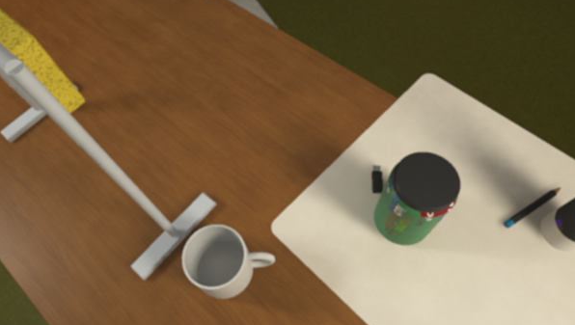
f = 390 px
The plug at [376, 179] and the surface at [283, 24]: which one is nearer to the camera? the plug at [376, 179]
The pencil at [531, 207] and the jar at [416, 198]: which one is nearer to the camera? the jar
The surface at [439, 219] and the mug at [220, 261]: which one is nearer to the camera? the surface at [439, 219]
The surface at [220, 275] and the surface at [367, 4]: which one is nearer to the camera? the surface at [220, 275]
